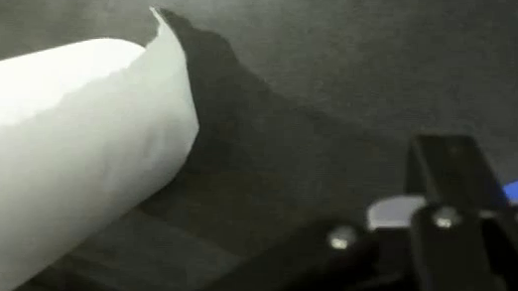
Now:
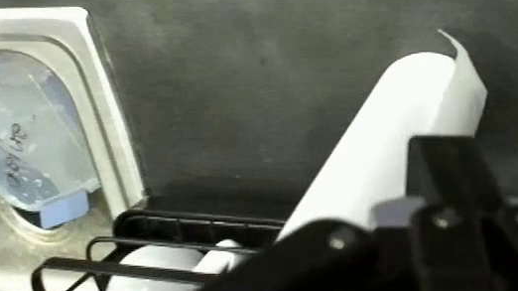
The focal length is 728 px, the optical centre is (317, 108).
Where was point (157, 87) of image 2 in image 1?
out of view
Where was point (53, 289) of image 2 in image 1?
out of view
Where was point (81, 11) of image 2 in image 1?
out of view
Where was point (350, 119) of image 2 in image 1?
out of view
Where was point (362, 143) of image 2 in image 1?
out of view
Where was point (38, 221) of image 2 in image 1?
out of view
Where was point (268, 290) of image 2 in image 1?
on the gripper
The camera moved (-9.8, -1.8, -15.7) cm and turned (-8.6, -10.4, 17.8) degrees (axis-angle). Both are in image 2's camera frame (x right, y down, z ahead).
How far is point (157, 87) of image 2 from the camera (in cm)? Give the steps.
Match in image 1: out of view, so can't triangulate
Depth ≈ 52.5 cm
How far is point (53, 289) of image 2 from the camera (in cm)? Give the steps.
Match in image 1: out of view, so can't triangulate
Depth ≈ 49.6 cm
